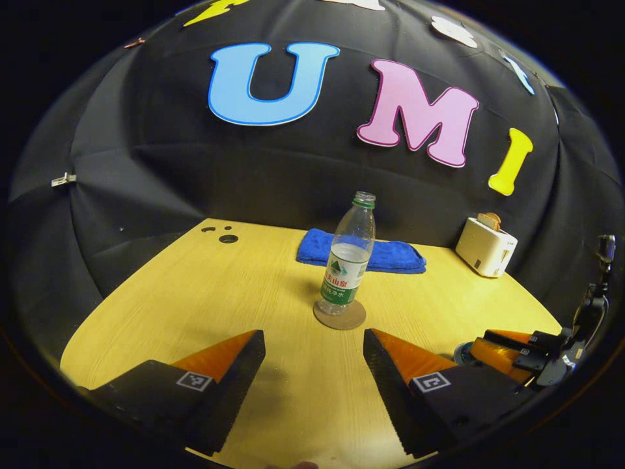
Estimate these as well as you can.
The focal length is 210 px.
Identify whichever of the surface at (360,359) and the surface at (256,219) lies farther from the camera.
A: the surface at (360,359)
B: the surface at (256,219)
B

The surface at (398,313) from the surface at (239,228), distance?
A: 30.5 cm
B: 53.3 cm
B

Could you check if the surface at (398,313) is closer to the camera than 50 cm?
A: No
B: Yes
B

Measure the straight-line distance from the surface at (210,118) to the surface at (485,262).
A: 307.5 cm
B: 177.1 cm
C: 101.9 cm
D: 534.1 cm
C

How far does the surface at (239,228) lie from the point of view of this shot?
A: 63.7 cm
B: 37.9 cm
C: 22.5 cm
A

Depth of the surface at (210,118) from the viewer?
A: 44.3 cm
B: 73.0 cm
A

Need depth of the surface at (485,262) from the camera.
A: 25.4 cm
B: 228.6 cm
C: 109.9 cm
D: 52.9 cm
D

